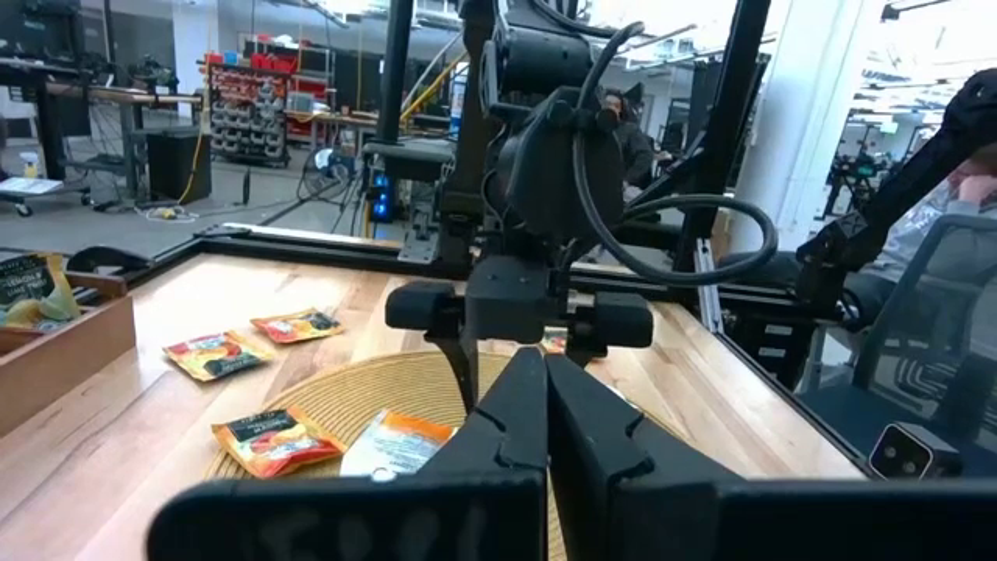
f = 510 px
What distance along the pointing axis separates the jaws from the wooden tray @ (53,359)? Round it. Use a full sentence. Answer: The along-axis distance from the fingertips to the wooden tray @ (53,359) works out to 9 in.
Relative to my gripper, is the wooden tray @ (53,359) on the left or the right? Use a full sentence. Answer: To line up with the wooden tray @ (53,359), the gripper must shift left.
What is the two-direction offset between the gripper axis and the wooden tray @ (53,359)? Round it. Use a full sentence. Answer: Aligning the claw with the wooden tray @ (53,359) in the gripper's own frame takes 14 in left and 5 in down.
